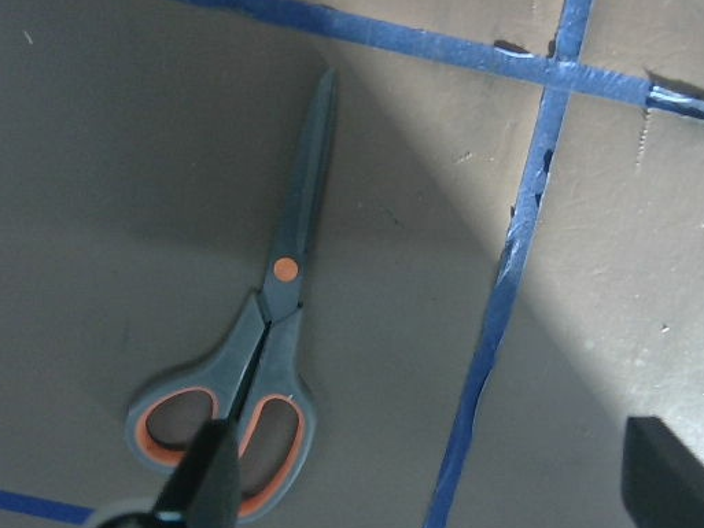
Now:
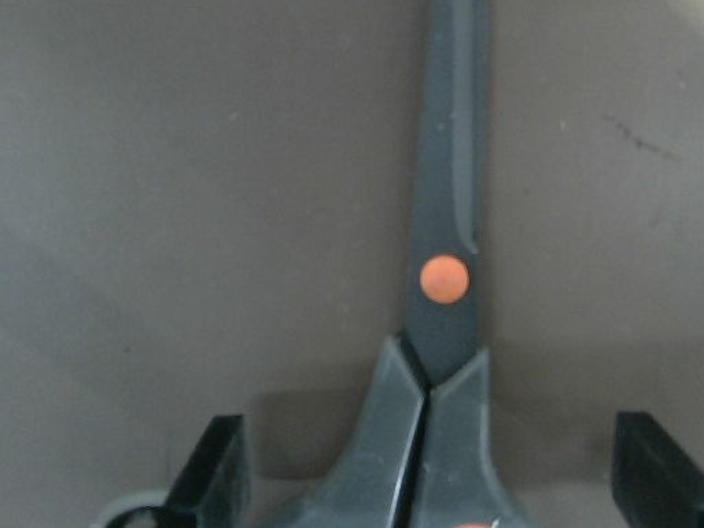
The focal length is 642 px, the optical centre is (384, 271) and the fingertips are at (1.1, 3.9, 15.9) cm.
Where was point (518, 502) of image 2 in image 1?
[306, 390]
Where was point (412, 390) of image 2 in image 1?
[260, 322]
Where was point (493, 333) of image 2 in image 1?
[307, 302]
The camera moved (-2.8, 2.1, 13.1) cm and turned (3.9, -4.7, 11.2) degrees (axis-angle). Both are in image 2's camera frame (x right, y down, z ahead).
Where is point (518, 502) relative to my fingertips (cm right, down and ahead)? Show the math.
In image 1: (306, 390)
Lens distortion: small
With the camera's turn undone = (306, 390) rotated by (-3.9, 4.7, -11.2) degrees = (387, 443)
Parallax in x = 387 - 518 = -131 px
Pixels from centre = 387 - 384 = 3 px
Depth = (focal length * move right - pixels from centre * move ahead) / parallax = (642 * (-2.8) - 3 * 13.1) / (-131) = (-1797.6 - 39.3) / (-131) = -1836.9 / (-131) = 14.0 cm
Right of the camera = (x - centre x) * depth / focal length = (518 - 384) * 14.0 / 642 = 2.9 cm
Down from the camera = (y - centre y) * depth / focal length = (502 - 271) * 14.0 / 642 = 5.0 cm
Offset = (right, down, depth) - fingertips = (2.9, 5.0, 14.0) - (1.1, 3.9, 15.9) = (1.8, 1.1, -1.9) cm
Between the fingers? yes
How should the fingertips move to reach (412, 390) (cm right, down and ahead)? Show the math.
In image 1: (260, 322)
Lens distortion: small
With the camera's turn undone = (260, 322) rotated by (-3.9, 4.7, -11.2) degrees = (329, 383)
Parallax in x = 329 - 412 = -83 px
Pixels from centre = 329 - 384 = -55 px
Depth = (focal length * move right - pixels from centre * move ahead) / parallax = (642 * (-2.8) - (-55) * 13.1) / (-83) = (-1797.6 - (-720.5)) / (-83) = -1077.1 / (-83) = 13.0 cm
Right of the camera = (x - centre x) * depth / focal length = (412 - 384) * 13.0 / 642 = 0.6 cm
Down from the camera = (y - centre y) * depth / focal length = (390 - 271) * 13.0 / 642 = 2.4 cm
Offset = (right, down, depth) - fingertips = (0.6, 2.4, 13.0) - (1.1, 3.9, 15.9) = (-0.5, -1.5, -2.9) cm
Between the fingers? no
